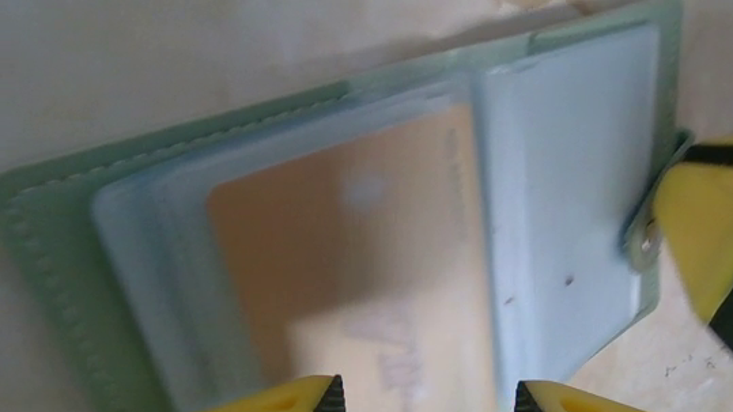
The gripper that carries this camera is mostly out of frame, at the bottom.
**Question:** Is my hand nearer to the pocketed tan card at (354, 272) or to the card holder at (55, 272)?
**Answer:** pocketed tan card

